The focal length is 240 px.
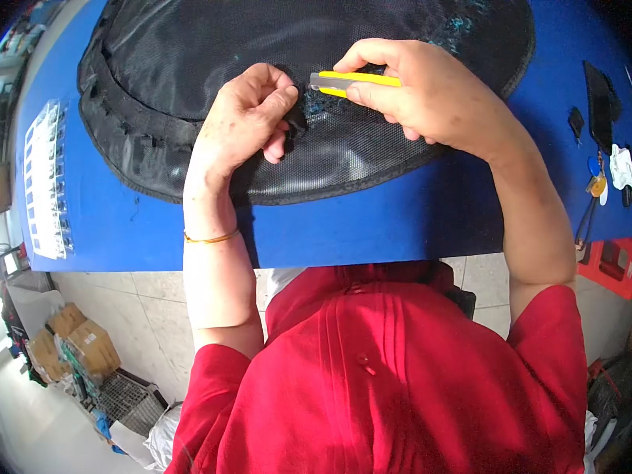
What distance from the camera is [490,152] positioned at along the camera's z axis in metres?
0.121

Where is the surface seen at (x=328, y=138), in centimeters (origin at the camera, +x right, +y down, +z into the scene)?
(1.4, -10.5, 24.1)

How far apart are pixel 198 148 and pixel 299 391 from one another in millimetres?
225

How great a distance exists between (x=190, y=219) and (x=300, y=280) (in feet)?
0.769

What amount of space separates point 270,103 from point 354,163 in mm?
106

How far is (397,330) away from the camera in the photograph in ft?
0.625

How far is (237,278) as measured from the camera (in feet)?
0.888

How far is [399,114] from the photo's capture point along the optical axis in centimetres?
14.9

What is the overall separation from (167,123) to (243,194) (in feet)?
0.522

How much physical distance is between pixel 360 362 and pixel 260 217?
195mm

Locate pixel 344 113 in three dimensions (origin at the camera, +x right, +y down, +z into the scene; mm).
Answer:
(31, -130, 229)

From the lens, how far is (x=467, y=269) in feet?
3.094

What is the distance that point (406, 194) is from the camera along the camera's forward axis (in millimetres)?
245

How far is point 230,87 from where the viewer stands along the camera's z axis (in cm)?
17.5

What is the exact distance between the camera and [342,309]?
0.731ft

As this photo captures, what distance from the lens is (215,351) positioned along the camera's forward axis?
0.251 meters

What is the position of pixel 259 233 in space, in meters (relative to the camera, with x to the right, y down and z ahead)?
(-0.069, -0.004, 0.289)

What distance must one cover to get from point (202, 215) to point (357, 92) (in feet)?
0.596
